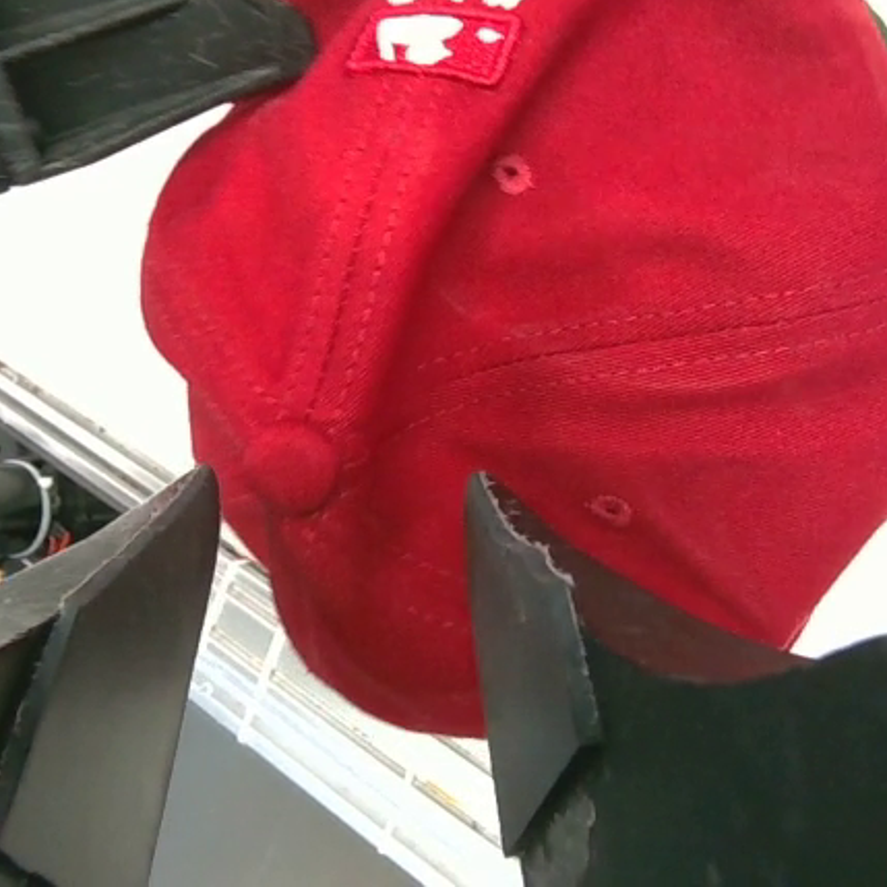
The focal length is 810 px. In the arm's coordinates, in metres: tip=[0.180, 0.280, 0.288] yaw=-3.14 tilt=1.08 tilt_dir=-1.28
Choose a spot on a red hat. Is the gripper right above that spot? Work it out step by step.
Red hat: at (590, 224)
Spot straight below the gripper: (339, 493)
Offset right in the picture ≈ 0.042 m
Offset up in the picture ≈ 0.050 m
Picture right, in the arm's axes = (cos(yaw), sin(yaw)) = (cos(-3.14), sin(-3.14)) = (-1.000, -0.002)
Picture up, in the arm's axes = (-sin(yaw), cos(yaw)) = (0.002, -1.000)
Move = offset right × picture right + offset up × picture up = 0.042 × (-1.000, -0.002) + 0.050 × (0.002, -1.000) = (-0.042, -0.050) m
Target = tip + move = (0.180, 0.280) + (-0.042, -0.050) = (0.138, 0.230) m
Length of the move = √((-0.042)² + (-0.050)²) = 0.065 m
Lined up (within 0.02 m)? 0.065 ≥ 0.02, so no
